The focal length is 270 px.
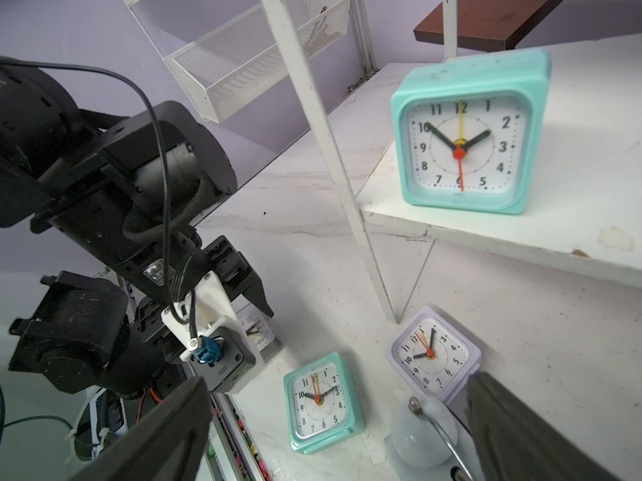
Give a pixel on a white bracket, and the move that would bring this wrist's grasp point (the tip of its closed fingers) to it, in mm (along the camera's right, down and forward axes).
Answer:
[212, 300], offset (-96, -2, 138)

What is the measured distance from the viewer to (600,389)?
0.198 metres

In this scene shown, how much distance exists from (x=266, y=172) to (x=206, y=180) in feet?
1.383

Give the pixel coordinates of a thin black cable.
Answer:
(166, 178)

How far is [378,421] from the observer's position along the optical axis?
242mm

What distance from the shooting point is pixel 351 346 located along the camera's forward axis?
0.958 ft

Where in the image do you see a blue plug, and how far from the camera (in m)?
(206,356), 0.198 m

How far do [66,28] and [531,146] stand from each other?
2.006ft

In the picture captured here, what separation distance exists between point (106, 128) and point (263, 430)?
0.929 feet

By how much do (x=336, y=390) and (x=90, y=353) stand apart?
0.783 ft

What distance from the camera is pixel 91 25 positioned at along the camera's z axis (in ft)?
1.401

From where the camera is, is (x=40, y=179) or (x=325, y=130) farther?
(x=40, y=179)

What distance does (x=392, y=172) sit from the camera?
18.3 centimetres

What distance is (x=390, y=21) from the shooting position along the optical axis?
63.9 cm

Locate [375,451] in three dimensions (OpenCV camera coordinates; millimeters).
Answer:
(47, 167, 230)

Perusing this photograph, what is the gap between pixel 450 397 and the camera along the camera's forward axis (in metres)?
0.213

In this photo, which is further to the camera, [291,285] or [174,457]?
[291,285]

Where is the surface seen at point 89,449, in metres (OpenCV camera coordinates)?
(-0.269, 0.228, 0.336)

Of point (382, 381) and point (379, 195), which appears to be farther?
point (382, 381)

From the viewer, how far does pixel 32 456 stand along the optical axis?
0.361m
